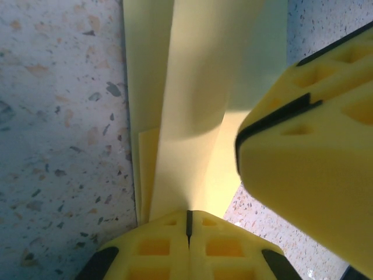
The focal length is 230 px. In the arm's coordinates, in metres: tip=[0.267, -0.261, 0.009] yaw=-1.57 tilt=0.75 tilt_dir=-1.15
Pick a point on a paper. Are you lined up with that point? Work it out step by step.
Paper: pixel (198, 87)
Where the gripper would land, going straight down: (185, 220)
Gap right in the picture ≈ 0.003 m
Gap up in the picture ≈ 0.054 m
Picture right, in the arm's axes = (cos(yaw), sin(yaw)) = (cos(-1.57), sin(-1.57)) = (0.001, -1.000)
Picture up, in the arm's axes = (-sin(yaw), cos(yaw)) = (1.000, 0.001)
Move = gap right × picture right + gap up × picture up = 0.003 × (0.001, -1.000) + 0.054 × (1.000, 0.001) = (0.054, -0.003) m
Target = tip + move = (0.267, -0.261) + (0.054, -0.003) = (0.321, -0.264) m
Distance to move = √(0.054² + (-0.003)²) = 0.054 m
Lined up (within 0.02 m)? 0.054 ≥ 0.02, so no
